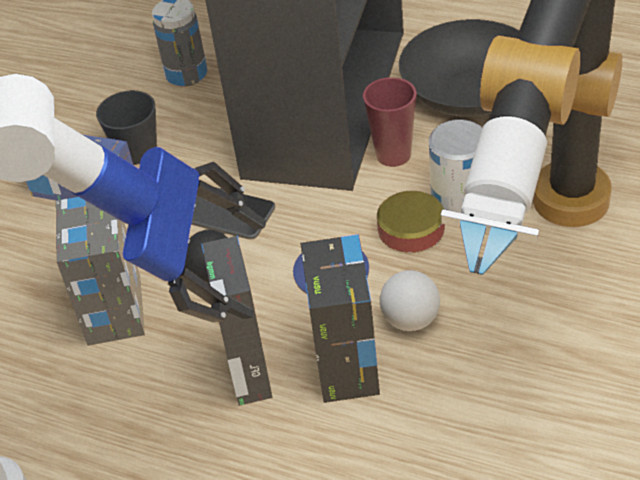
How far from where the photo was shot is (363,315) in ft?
4.072

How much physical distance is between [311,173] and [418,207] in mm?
162

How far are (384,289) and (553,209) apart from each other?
25.7 centimetres

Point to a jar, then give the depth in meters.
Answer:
(179, 42), 1.704 meters

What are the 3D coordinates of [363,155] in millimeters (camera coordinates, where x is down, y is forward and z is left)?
(-115, 1619, -59)

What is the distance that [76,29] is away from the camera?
6.221 feet

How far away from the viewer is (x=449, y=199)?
58.89 inches

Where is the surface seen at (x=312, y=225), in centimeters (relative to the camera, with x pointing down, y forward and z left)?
(-1.9, 154.0, 1.0)

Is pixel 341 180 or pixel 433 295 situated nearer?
pixel 433 295

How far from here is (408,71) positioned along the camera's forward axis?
1.695 metres

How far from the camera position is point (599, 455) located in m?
1.261

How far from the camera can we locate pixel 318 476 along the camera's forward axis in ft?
4.185

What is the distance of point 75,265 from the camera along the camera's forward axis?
1.335m

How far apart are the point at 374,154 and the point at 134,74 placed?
41.7cm

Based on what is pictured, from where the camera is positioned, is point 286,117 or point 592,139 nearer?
point 592,139

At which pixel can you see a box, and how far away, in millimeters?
[98, 272], 1349 millimeters

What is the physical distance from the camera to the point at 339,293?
1.234m

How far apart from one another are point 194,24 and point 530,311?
0.652m
